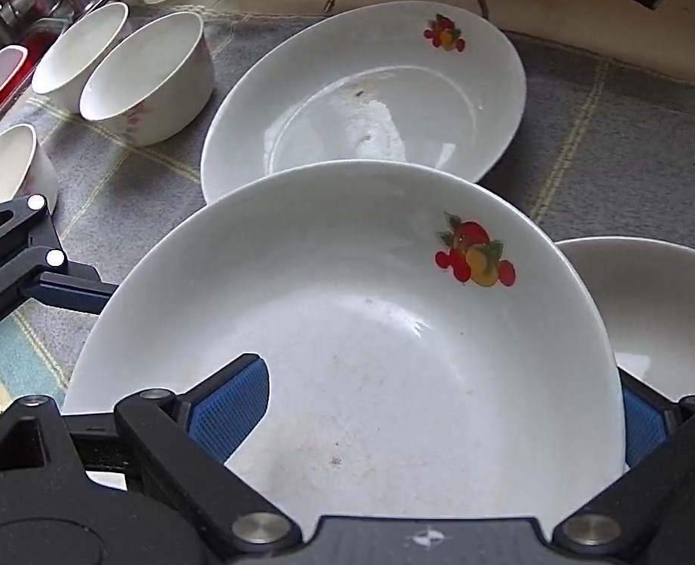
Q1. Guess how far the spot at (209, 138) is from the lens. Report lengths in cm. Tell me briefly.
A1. 31.4 centimeters, roughly.

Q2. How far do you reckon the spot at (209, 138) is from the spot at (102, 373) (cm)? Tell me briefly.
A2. 18.7 centimeters or so.

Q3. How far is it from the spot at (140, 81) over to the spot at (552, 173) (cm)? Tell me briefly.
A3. About 32.1 centimeters apart.

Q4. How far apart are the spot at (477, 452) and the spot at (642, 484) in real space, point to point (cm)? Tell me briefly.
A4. Just about 7.7 centimeters.

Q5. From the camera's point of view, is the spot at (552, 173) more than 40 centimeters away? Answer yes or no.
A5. No.

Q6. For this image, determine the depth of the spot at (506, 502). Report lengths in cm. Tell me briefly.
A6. 12.8 centimeters.

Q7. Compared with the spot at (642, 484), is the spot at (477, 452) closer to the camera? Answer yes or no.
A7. No.

